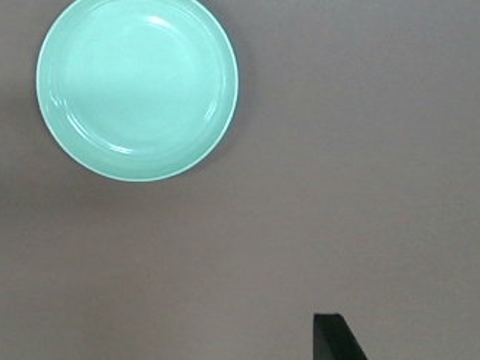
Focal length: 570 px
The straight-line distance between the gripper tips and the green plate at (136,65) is 428 millimeters.
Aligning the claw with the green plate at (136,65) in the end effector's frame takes 32 millimeters left and 67 millimeters up.
